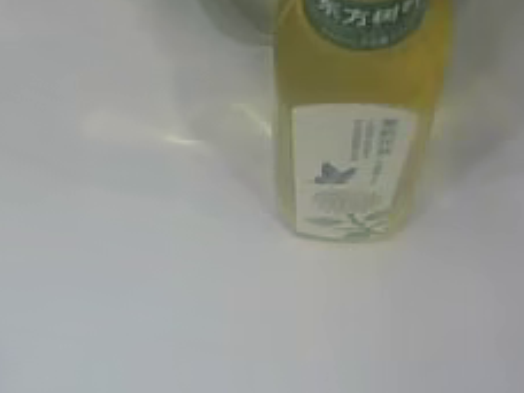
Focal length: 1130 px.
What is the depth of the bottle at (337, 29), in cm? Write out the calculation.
Physical span ≈ 5.8 cm
Edge pixels: (276, 22), (449, 44)
Apparent span = √((449 - 276)² + (44 - 22)²) = 174 px
Distance from the camera = focal length × physical span / apparent span = 1130 × 5.8 / 174 = 37.7 cm
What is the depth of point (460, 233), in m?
0.496
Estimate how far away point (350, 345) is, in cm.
48.0
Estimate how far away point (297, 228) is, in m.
0.486
